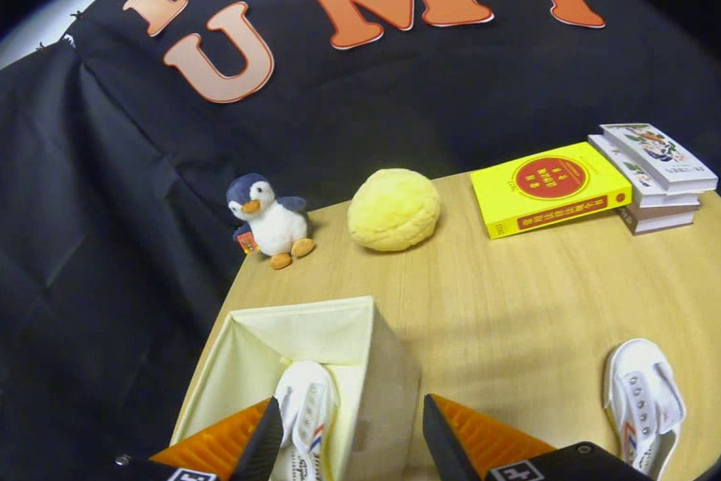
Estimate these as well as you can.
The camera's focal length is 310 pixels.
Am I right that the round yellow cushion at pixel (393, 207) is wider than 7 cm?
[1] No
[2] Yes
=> [2]
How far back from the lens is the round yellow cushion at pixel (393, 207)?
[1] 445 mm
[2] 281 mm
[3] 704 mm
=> [1]
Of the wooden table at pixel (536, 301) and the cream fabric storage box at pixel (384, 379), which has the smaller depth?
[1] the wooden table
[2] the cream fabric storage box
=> [2]
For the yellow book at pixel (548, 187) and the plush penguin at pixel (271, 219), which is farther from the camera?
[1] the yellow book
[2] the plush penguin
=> [2]
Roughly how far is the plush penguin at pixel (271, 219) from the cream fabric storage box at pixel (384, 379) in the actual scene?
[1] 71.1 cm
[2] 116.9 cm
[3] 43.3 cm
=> [3]
